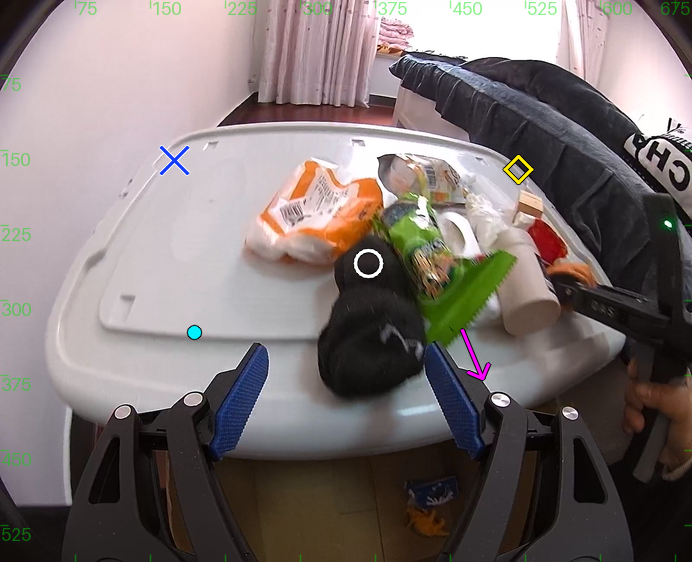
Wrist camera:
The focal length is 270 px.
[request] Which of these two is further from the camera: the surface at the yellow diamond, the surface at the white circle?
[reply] surface at the yellow diamond
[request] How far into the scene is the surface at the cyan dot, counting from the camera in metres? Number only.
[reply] 0.152
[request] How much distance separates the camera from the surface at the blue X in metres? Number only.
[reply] 0.299
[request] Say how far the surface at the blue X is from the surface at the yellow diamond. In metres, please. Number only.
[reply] 0.591
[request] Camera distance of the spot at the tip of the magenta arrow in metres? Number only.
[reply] 0.150
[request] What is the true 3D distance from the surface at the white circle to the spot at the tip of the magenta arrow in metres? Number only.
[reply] 0.106
